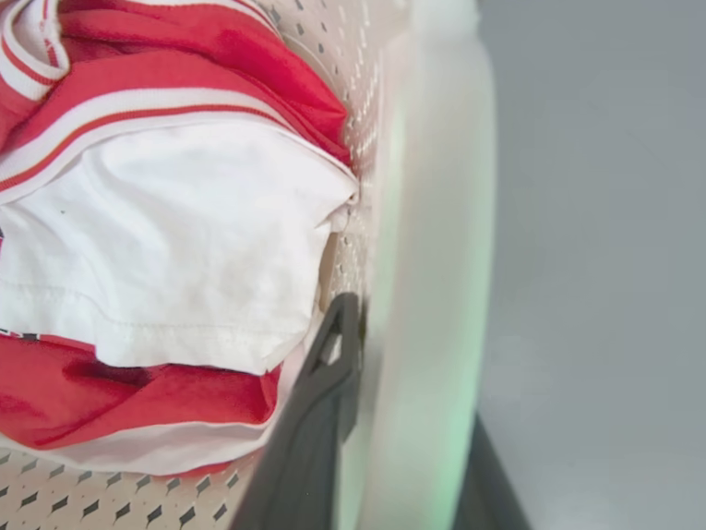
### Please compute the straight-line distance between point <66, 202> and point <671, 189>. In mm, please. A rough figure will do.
393

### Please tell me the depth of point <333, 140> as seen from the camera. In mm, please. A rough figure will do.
199

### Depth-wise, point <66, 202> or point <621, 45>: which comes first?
point <66, 202>

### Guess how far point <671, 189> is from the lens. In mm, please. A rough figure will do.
340

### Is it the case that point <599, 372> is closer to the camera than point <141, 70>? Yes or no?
No.

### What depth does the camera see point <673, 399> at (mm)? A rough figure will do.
379

